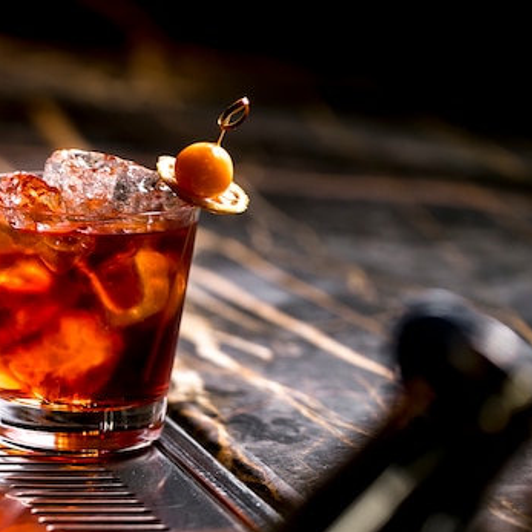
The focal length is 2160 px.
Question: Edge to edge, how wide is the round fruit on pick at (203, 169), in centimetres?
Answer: 2.1 centimetres

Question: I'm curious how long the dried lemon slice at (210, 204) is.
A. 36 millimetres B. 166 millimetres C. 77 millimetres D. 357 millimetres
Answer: A

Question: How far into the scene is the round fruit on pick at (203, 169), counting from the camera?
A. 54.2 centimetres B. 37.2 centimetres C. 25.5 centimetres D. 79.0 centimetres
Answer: D

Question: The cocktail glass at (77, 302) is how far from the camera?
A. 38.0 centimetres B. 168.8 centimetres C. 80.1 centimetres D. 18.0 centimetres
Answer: C

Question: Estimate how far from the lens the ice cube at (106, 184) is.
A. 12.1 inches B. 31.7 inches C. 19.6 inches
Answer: B

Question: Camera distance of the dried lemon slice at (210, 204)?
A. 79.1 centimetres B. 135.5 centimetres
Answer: A

